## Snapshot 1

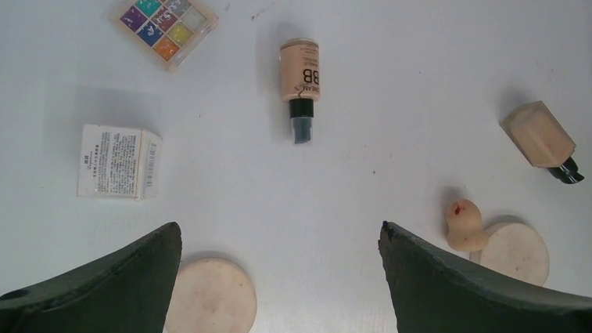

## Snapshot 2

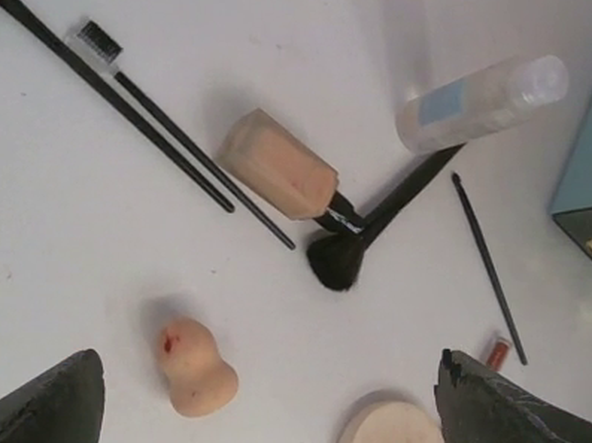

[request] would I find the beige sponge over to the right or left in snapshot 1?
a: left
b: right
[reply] b
